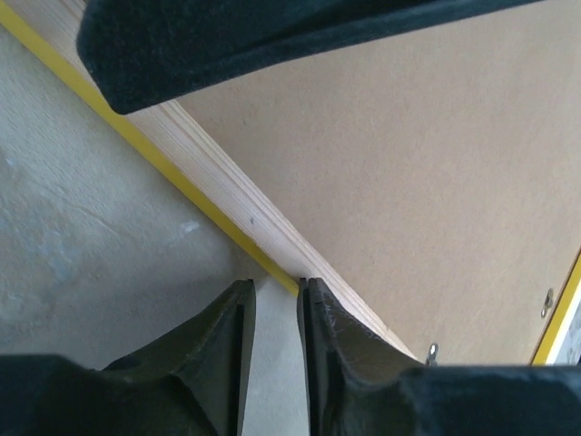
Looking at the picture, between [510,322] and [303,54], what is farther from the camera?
[510,322]

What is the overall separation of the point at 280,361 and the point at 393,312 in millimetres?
70

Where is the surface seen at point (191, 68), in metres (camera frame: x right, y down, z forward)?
(-0.015, -0.023, 0.061)

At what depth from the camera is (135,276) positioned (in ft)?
0.432

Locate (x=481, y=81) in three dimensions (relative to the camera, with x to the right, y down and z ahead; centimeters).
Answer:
(11.5, -8.2, 23.1)

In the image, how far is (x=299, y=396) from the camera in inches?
6.93

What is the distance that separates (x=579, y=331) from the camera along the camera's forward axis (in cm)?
36.1

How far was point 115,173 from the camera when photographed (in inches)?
4.94

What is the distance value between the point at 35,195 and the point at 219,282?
66 mm

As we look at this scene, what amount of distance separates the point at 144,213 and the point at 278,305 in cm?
6.7

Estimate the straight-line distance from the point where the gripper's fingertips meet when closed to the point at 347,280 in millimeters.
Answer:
50

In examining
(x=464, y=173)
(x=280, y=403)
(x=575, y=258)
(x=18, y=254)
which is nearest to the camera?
(x=18, y=254)

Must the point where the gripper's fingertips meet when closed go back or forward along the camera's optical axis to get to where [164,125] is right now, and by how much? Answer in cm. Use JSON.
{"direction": "back", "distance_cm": 2.1}

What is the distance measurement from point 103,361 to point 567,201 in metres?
0.347

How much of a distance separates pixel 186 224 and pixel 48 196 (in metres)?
0.043

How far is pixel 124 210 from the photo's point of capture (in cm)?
12.8

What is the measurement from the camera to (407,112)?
0.199 meters

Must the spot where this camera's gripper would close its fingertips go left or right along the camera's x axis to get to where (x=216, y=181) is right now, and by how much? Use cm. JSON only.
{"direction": "left", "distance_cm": 2.2}

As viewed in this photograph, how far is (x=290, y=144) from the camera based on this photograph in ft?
0.531

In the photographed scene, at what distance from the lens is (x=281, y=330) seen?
6.58 inches

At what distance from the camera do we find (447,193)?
0.730 ft

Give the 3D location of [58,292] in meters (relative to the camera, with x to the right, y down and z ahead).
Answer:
(-0.071, 0.023, 0.119)

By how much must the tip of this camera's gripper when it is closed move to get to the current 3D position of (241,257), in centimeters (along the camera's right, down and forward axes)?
(-1.5, -1.1, 0.6)

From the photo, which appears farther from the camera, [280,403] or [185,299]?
[280,403]

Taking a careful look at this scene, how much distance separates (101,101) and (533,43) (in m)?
0.279

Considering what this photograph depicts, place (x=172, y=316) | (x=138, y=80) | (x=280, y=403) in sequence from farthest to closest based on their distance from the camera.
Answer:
(x=280, y=403) → (x=172, y=316) → (x=138, y=80)
